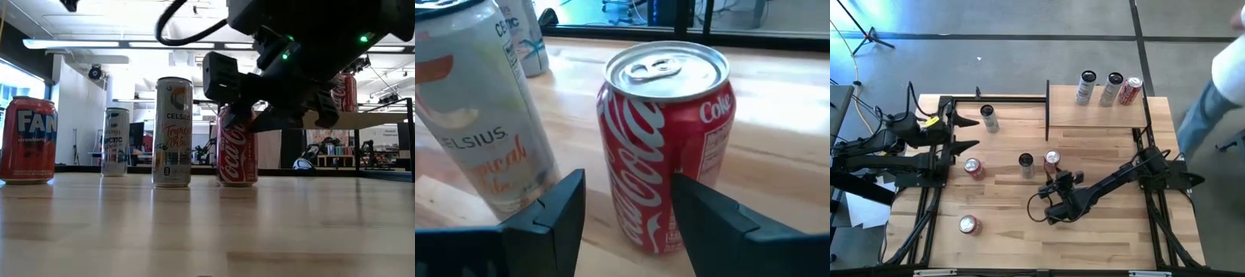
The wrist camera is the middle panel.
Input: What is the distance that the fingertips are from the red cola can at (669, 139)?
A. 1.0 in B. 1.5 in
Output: A. 1.0 in
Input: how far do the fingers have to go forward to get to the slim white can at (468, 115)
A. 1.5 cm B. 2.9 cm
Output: A. 1.5 cm
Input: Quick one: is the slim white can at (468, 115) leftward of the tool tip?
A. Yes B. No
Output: A. Yes
